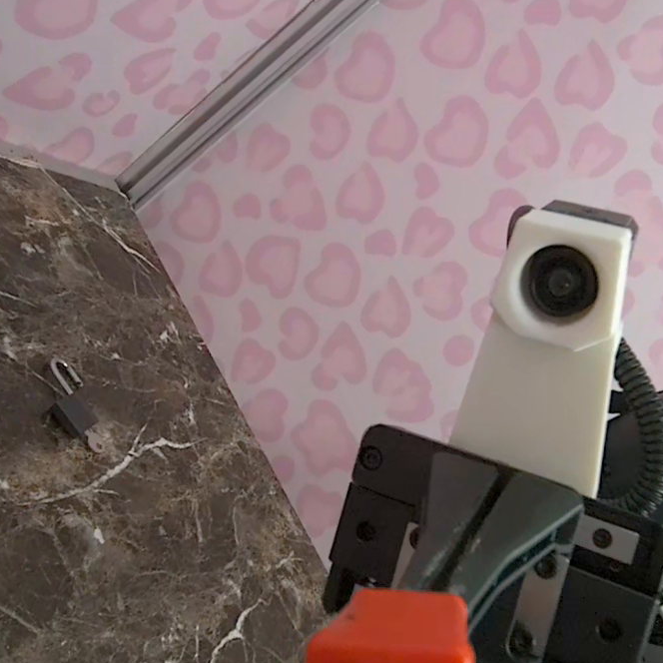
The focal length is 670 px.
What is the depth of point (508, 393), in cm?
20.9
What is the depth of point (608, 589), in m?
0.203
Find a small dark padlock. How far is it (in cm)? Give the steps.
Position in the image: (74, 414)
Edge pixels: (50, 365), (82, 437)
Size in pixels = √((82 - 50)² + (437 - 365)²) = 79 px
Actual size ≈ 6.2 cm
Depth = focal length · actual size / size in pixels = 670 · 6.2 / 79 = 52.6 cm
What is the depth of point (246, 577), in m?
0.622
